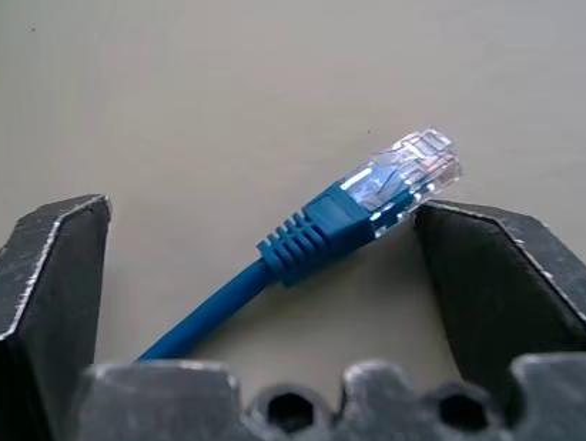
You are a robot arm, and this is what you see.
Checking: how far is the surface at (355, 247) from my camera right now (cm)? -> Roughly 10.4 cm from the viewpoint.
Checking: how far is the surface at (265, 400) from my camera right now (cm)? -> Roughly 5.7 cm from the viewpoint.
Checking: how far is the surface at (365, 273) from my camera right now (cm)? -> Roughly 10.8 cm from the viewpoint.
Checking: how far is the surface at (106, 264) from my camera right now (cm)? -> Roughly 10.7 cm from the viewpoint.
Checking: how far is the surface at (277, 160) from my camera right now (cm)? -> Roughly 11.7 cm from the viewpoint.
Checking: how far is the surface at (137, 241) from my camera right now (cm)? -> Roughly 10.9 cm from the viewpoint.
